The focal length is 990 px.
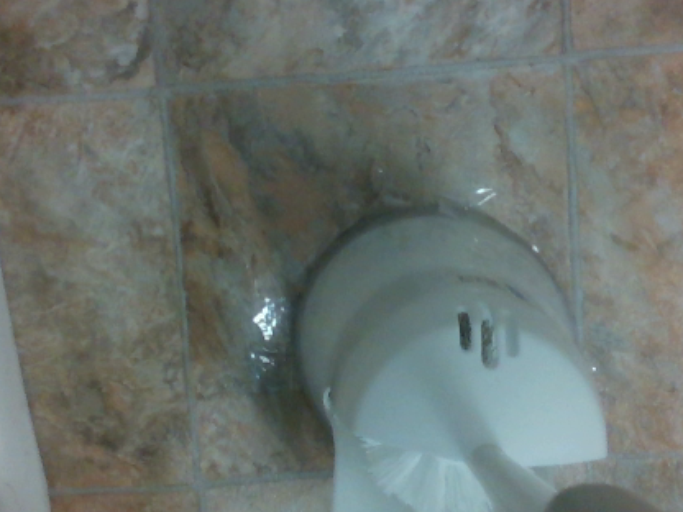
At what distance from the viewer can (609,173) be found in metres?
0.493

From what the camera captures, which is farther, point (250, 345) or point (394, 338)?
point (250, 345)

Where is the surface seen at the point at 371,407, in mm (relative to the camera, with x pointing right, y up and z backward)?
(10, -50, -328)

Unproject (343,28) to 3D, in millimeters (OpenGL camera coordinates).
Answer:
(1, 112, -489)

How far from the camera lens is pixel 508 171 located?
495 millimetres

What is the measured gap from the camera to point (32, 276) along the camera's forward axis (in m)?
0.507

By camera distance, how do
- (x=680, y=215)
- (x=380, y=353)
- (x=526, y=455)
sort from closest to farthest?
(x=526, y=455) → (x=380, y=353) → (x=680, y=215)

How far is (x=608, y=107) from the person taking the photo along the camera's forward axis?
1.607ft

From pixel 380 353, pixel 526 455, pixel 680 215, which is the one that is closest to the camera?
pixel 526 455

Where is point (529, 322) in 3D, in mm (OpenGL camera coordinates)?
(64, -23, -338)

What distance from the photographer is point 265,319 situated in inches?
19.89

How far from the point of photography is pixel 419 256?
431 mm

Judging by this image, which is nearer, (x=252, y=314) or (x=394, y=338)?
(x=394, y=338)

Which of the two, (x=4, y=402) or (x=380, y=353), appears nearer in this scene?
(x=380, y=353)

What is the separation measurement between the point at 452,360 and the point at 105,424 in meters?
0.252

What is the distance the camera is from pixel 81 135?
0.497 metres

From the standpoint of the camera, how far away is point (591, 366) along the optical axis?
19.91 inches

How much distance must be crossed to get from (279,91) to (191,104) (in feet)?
0.147

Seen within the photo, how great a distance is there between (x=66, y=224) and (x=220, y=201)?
7.9cm

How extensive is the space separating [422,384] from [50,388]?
10.28 inches

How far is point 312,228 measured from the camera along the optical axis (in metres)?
0.500

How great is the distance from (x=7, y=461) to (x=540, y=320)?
29.4 centimetres

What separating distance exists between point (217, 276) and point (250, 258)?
1.9 centimetres
